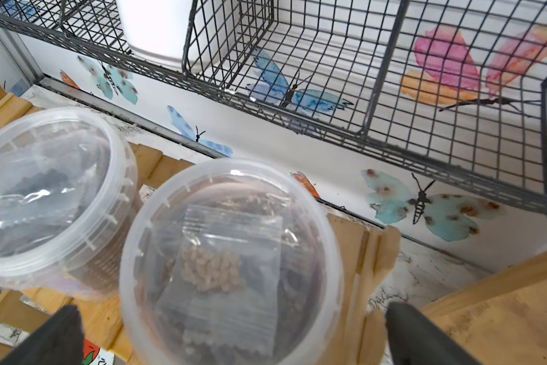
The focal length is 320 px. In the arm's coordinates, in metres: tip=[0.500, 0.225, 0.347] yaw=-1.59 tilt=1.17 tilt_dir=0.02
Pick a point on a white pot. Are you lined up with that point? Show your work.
White pot: at (153, 16)
Spot straight below the gripper: (228, 325)
Gap right in the picture ≈ -0.053 m
Gap up in the picture ≈ 0.181 m
Picture right, in the arm's axes = (cos(yaw), sin(yaw)) = (cos(-1.59), sin(-1.59)) = (-0.019, -1.000)
Picture up, in the arm's axes = (-sin(yaw), cos(yaw)) = (1.000, -0.019)
Move = gap right × picture right + gap up × picture up = -0.053 × (-0.019, -1.000) + 0.181 × (1.000, -0.019) = (0.182, 0.050) m
Target = tip + move = (0.500, 0.225) + (0.182, 0.050) = (0.682, 0.275) m
Distance to move = √(0.182² + 0.050²) = 0.189 m
Lined up (within 0.02 m)? 0.189 ≥ 0.02, so no
